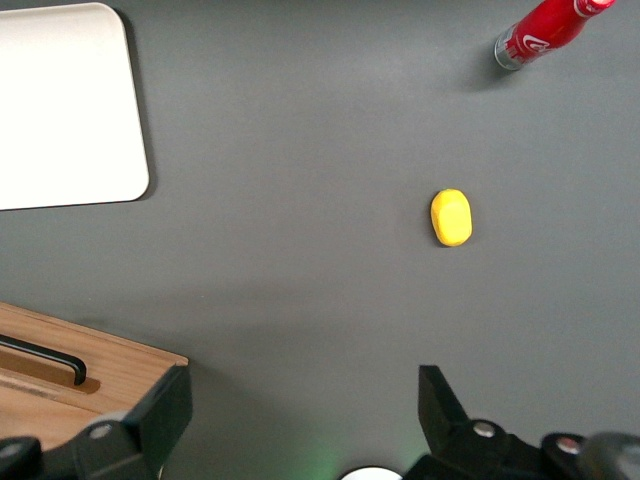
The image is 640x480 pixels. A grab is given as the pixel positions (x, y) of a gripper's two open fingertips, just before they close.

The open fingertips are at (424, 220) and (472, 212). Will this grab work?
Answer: Yes

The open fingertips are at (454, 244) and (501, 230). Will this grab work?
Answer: No

